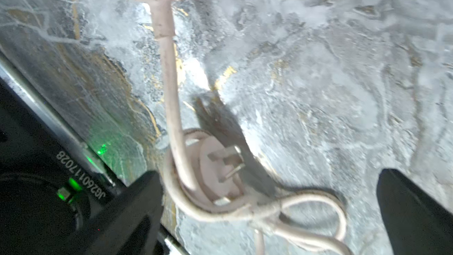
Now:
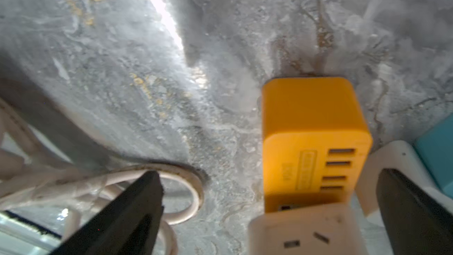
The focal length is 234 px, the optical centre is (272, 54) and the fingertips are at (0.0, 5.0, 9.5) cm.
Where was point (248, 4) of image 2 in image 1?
[365, 49]
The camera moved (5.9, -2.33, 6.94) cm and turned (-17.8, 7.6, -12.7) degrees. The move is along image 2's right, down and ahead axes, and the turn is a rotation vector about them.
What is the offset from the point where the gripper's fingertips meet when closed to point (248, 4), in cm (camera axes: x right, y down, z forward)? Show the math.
In image 1: (365, 49)
Lens distortion: small
Without the rotation = (365, 49) rotated by (17.8, -7.6, 12.7) degrees = (341, -6)
Disparity in x = 341 − 248 = 93 px
Pixels from centre = 341 − 272 = 69 px
Depth = (focal length × move right − pixels from centre × move ahead) / disparity = (234 × 5.9 − 69 × 6.94) / 93 = (1380.6 − 478.86) / 93 = 901.74 / 93 = 9.7 cm
Right of the camera = (x − centre x) × depth / focal length = (248 − 272) × 9.7 / 234 = -1.0 cm
Down from the camera = (y − centre y) × depth / focal length = (4 − 54) × 9.7 / 234 = -2.1 cm
From the fingertips = (right, down, depth) − fingertips = (-1.0, -2.1, 9.7) − (0.0, 5.0, 9.5) = (-1.0, -7.1, 0.2) cm
Between the fingers? no
